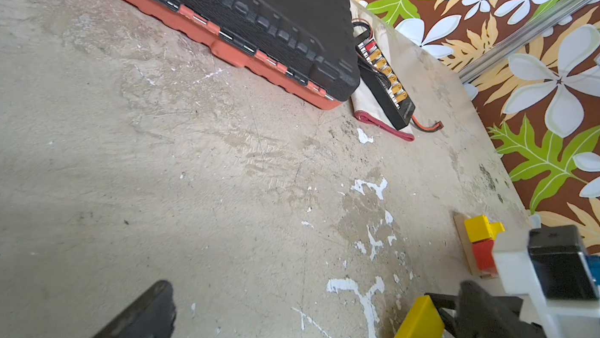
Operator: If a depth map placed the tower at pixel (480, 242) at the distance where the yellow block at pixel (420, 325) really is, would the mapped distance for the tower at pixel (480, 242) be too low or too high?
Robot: Too low.
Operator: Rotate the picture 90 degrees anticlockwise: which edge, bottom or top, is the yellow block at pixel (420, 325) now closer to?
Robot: Top.
